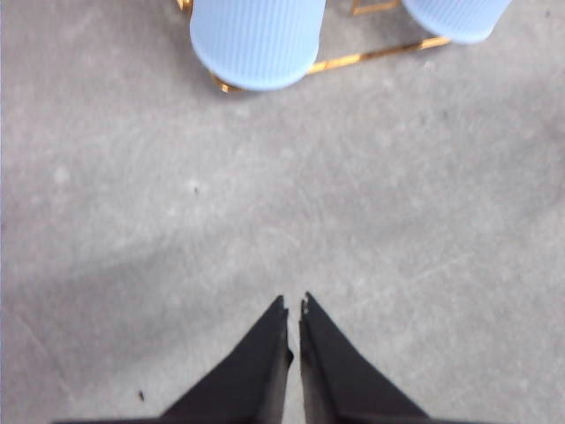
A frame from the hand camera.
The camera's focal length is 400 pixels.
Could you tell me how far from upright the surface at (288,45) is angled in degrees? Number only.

7

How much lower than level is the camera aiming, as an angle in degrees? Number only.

68

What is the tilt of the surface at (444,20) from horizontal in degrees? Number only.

82

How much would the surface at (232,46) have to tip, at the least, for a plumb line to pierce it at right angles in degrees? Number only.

82

